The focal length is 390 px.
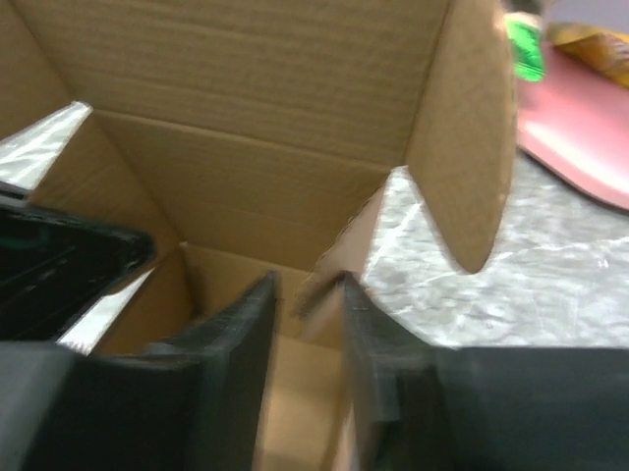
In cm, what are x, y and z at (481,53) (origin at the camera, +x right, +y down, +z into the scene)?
(3.1, -3.5, 7.4)

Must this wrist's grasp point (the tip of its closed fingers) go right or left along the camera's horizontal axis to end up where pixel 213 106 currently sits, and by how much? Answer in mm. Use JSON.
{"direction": "left", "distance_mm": 30}

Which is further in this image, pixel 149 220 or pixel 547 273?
pixel 547 273

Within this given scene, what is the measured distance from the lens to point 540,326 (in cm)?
27.8

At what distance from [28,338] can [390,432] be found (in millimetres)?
135

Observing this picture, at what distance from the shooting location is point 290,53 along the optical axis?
10.6 cm

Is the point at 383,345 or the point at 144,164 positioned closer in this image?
the point at 383,345

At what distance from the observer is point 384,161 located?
0.13 meters

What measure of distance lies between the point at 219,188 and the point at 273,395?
0.414 feet

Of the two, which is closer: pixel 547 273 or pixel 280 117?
pixel 280 117

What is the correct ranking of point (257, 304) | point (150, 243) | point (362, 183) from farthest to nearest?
point (150, 243)
point (362, 183)
point (257, 304)

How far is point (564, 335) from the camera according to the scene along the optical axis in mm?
277

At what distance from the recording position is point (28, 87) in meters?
0.12

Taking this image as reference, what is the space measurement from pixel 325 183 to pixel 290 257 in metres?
0.07

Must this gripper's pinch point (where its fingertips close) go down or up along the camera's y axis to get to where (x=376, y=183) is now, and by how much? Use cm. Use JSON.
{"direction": "up", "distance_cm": 3.7}

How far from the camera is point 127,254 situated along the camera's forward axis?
157mm

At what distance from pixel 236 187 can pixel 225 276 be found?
0.08 m

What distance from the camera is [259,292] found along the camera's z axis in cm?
11.7

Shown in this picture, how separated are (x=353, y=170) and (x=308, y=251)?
2.63 inches

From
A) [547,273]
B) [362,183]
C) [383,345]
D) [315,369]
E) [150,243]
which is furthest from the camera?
[547,273]

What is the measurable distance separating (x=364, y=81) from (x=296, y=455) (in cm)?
18.9

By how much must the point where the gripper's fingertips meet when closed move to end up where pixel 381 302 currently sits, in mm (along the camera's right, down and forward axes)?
(48, 30, 123)

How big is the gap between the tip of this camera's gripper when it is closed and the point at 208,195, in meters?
0.06

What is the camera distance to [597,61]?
1.400 feet

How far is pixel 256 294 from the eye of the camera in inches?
4.58

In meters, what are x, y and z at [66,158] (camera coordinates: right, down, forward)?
(-0.091, -0.027, 0.136)

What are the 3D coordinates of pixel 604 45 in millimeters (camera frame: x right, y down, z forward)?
(307, -204, 414)
